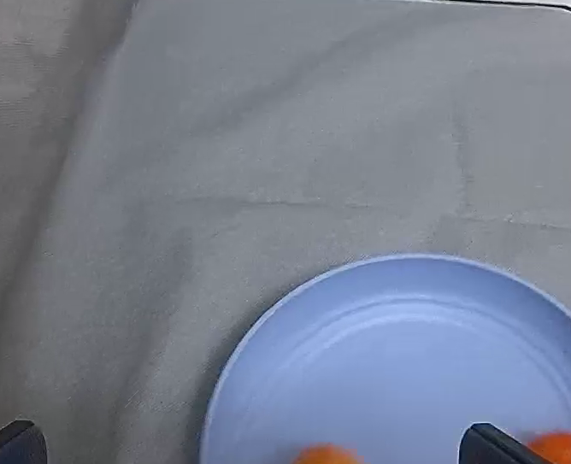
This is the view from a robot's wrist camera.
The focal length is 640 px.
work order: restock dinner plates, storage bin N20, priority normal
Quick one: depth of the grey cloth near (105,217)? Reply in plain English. 32.5 centimeters.
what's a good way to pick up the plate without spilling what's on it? grip it firmly by the rim and keep it level as you lift slowly.
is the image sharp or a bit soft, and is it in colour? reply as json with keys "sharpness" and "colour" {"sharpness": "a bit soft", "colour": true}
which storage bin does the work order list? the work order lists storage bin N20.
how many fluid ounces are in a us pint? 16 fluid ounces
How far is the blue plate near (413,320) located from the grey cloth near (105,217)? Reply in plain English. It's about 16.5 centimeters.
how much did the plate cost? can't tell from the photo
